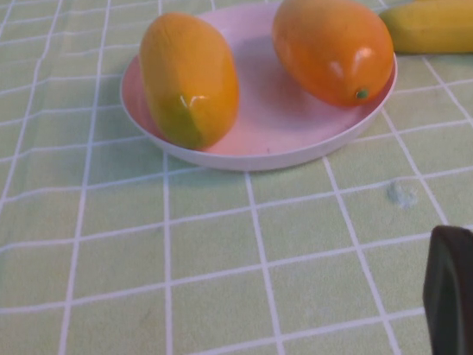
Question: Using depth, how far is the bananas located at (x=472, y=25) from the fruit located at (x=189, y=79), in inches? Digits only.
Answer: 8.5

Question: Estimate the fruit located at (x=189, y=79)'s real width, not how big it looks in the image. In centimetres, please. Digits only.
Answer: 5.6

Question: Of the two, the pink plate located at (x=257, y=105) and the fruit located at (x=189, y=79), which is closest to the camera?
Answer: fruit

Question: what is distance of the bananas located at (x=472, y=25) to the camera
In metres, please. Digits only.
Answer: 0.379

